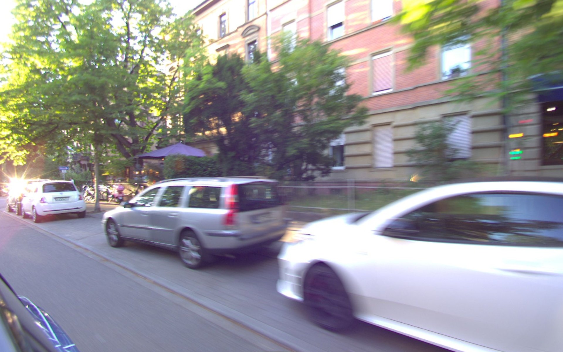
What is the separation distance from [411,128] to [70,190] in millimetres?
14843

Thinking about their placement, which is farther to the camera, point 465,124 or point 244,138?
point 465,124

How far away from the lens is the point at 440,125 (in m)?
12.7

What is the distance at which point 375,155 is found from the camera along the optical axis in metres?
15.0

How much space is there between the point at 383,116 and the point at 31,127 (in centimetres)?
2034

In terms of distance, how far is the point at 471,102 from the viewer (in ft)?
39.2

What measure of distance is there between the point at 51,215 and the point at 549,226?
44.5ft

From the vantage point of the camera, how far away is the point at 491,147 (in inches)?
455

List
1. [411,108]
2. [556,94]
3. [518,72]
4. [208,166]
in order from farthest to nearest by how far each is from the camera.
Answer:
[208,166]
[411,108]
[556,94]
[518,72]

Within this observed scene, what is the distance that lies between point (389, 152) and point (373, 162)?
0.91 meters

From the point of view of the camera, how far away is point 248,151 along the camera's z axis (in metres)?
11.5

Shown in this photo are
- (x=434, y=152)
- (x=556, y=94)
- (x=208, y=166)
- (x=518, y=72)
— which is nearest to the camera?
(x=518, y=72)

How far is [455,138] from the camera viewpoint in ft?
41.1

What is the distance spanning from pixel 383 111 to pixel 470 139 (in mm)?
3951

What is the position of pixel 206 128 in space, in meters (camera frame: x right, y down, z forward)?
(-2.63, -1.67, 10.87)

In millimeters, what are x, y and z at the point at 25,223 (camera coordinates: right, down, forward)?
(-9336, 1764, 10870)

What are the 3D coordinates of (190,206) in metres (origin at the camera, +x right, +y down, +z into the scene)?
(-1.51, 0.53, 5.09)

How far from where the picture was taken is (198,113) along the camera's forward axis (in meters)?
10.8

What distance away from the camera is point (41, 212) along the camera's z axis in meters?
10.6

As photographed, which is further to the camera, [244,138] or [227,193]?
[244,138]

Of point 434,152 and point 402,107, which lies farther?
point 402,107

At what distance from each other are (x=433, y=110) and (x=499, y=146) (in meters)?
2.88

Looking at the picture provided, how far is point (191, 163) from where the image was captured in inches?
582
